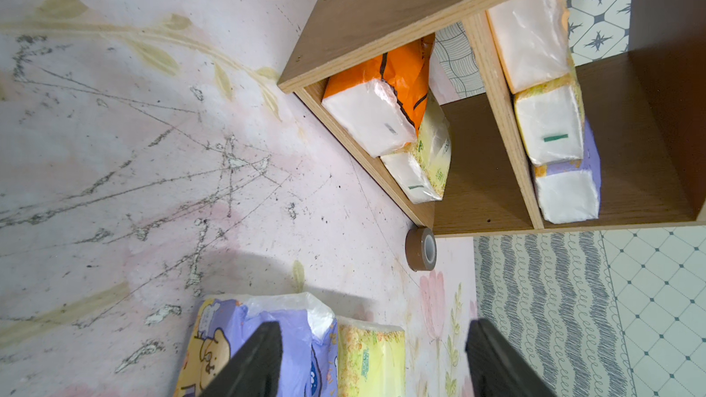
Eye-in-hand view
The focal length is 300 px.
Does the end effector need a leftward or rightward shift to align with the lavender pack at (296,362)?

I'm going with left.

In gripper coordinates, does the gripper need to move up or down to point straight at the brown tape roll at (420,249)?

It's down in the gripper's frame.

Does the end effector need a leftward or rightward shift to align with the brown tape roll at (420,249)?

I'm going with right.

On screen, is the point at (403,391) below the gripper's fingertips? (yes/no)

Yes.

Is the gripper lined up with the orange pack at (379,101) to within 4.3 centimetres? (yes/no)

Yes

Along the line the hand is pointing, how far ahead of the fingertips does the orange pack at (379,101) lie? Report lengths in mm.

About 199 millimetres along the axis.

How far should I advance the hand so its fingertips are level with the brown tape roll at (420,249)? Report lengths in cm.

Roughly 25.9 centimetres ahead of the tips.

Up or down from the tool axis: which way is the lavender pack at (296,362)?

Go down.

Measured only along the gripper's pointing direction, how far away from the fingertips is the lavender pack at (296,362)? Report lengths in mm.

The lavender pack at (296,362): 51 millimetres.

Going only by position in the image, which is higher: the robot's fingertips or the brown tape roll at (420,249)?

The brown tape roll at (420,249) is higher in the image.

